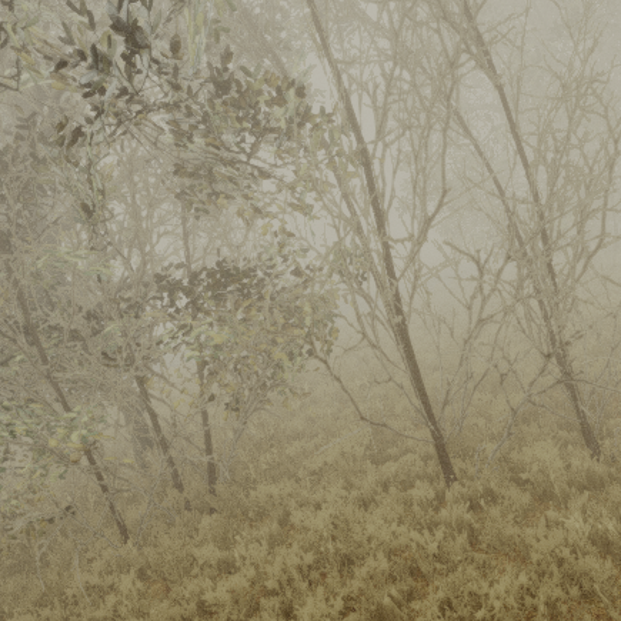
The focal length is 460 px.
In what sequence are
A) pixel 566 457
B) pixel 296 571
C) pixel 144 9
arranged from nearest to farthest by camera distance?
pixel 144 9, pixel 296 571, pixel 566 457

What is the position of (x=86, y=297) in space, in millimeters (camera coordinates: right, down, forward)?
(-3145, -160, 6629)

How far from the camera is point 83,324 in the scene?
24.2 feet

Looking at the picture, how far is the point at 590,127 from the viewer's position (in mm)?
15409

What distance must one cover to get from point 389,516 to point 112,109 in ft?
15.9

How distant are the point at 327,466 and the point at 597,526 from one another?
12.8ft

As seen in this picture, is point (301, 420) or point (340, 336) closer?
point (301, 420)

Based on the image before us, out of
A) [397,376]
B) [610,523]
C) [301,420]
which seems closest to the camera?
[610,523]

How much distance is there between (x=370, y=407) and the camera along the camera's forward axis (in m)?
9.96

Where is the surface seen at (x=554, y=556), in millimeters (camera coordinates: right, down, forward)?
(2305, 2321, 4100)

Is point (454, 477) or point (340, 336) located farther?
point (340, 336)

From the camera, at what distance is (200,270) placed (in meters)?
7.57

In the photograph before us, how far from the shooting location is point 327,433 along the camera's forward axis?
869 cm

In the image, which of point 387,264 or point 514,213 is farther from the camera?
point 387,264

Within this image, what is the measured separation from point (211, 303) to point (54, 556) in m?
4.69

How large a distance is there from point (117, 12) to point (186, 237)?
16.6 feet

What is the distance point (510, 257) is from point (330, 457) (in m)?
4.08

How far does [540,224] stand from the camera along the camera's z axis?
5271 millimetres

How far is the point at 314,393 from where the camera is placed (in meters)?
11.4

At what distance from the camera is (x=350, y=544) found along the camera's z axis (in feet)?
16.8

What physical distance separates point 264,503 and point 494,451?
3.39 metres

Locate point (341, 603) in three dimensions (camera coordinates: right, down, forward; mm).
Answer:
(308, 2820, 4262)

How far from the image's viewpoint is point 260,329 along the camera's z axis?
3825 millimetres
